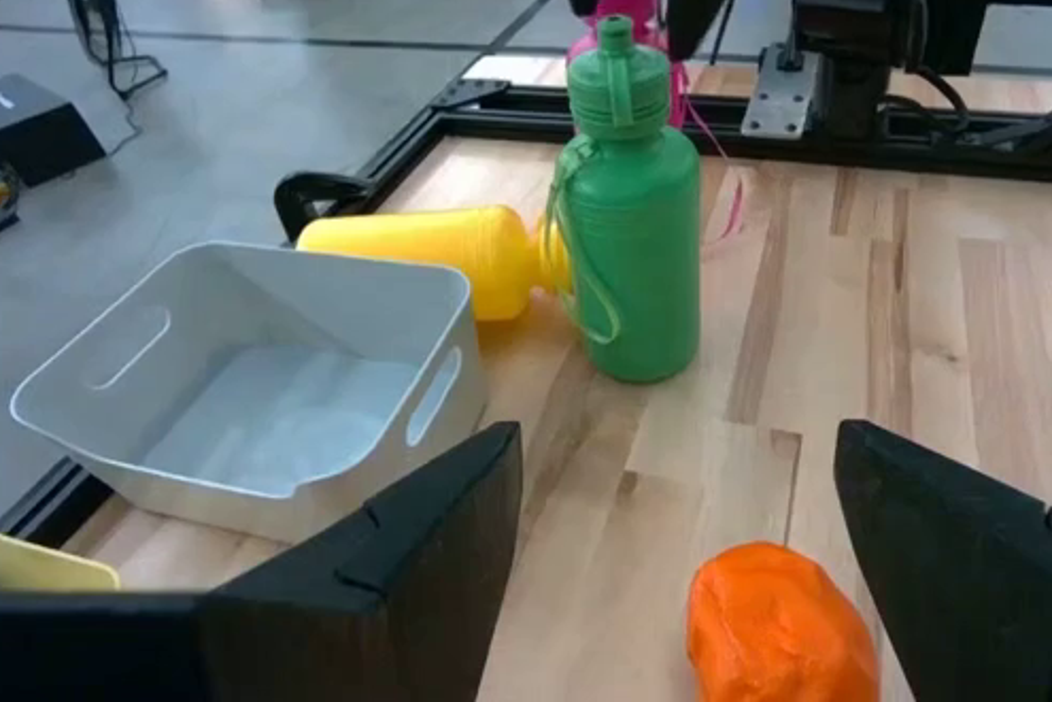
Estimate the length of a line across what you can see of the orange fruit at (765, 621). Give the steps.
Actual size ~ 6.2 cm
Opposite edges: (687, 621), (863, 621)
Size in the image = 863 - 687 = 176 px
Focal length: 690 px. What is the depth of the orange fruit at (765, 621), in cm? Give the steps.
Depth = focal length * actual size / size in the image = 690 * 6.2 / 176 = 24.3 cm
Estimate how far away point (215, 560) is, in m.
0.340
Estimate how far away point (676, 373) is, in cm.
40.6
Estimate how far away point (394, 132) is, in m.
2.586
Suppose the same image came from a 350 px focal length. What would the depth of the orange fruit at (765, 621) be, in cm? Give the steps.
Depth = focal length * actual size / size in the image = 350 * 6.2 / 176 = 12.3 cm
